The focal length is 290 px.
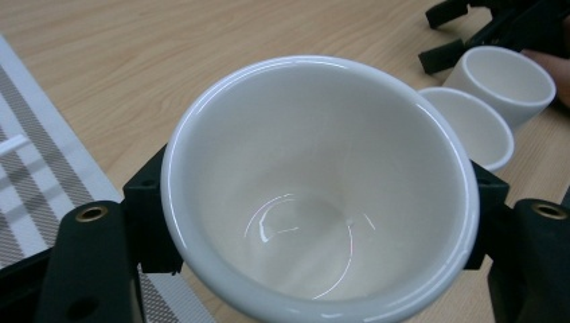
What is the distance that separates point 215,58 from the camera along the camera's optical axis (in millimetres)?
290

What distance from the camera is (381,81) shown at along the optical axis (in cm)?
8.8

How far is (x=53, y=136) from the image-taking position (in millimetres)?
221

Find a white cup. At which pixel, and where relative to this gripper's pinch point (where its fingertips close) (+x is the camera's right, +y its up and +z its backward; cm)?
(320, 195), offset (1.0, -1.9, -1.7)

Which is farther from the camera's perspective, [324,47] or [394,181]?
[324,47]

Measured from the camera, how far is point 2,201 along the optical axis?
19.0 cm

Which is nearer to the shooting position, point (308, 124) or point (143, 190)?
point (143, 190)

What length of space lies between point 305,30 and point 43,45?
0.866 feet

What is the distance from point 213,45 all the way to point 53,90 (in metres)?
0.148

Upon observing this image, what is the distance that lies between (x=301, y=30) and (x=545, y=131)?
0.262 meters

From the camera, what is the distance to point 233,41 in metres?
0.309

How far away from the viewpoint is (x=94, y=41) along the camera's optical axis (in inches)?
11.42

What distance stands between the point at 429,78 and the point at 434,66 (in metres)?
0.015

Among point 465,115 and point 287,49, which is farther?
point 287,49

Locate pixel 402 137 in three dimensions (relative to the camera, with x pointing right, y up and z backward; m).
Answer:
(0.036, 0.007, -0.089)

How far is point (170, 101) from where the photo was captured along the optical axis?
25.2 cm

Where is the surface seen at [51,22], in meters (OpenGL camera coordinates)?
(-0.242, 0.145, -0.300)

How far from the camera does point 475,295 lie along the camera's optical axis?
181mm
